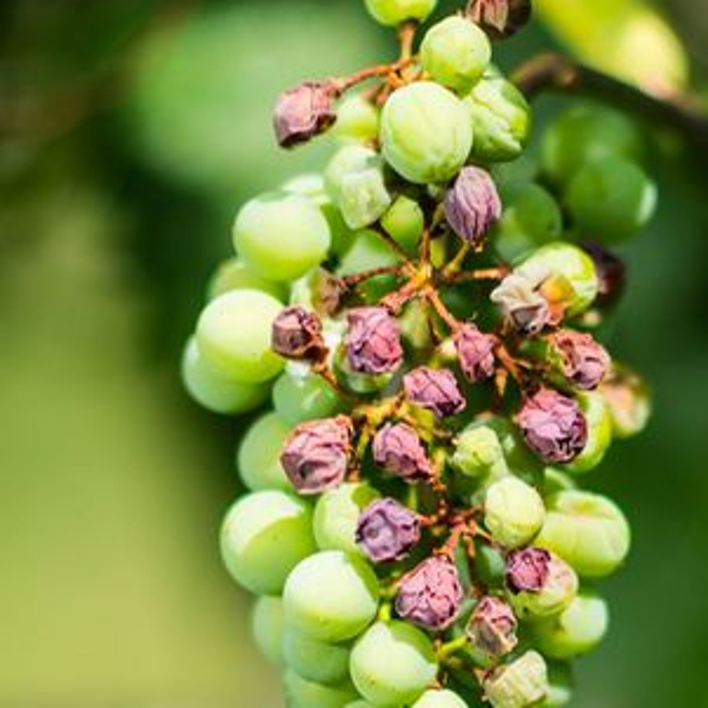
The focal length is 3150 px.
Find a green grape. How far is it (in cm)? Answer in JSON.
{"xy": [264, 539], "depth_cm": 42.3}
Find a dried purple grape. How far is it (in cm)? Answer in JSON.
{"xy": [318, 455], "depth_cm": 40.9}
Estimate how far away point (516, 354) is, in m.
0.422
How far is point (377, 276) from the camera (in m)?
0.423
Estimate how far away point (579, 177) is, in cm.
45.7
